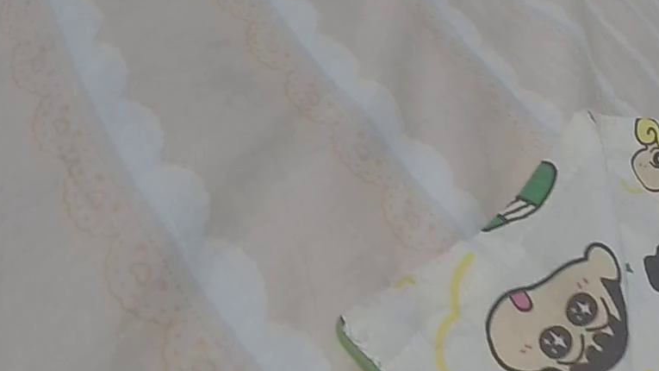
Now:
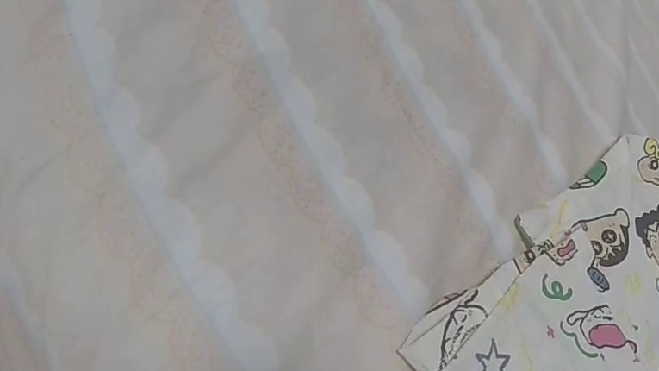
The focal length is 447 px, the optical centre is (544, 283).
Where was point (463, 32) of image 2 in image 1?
[235, 2]
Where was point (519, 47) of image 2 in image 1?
[361, 9]
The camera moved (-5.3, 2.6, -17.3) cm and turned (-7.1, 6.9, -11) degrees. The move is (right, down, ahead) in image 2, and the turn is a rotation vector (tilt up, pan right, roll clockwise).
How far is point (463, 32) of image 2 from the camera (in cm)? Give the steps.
Match in image 1: (235, 2)
Lens distortion: too large to triangulate
Depth by eye: about 27.5 cm
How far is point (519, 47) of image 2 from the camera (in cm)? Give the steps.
Match in image 1: (361, 9)
Lens distortion: too large to triangulate
Depth by eye: about 31.4 cm
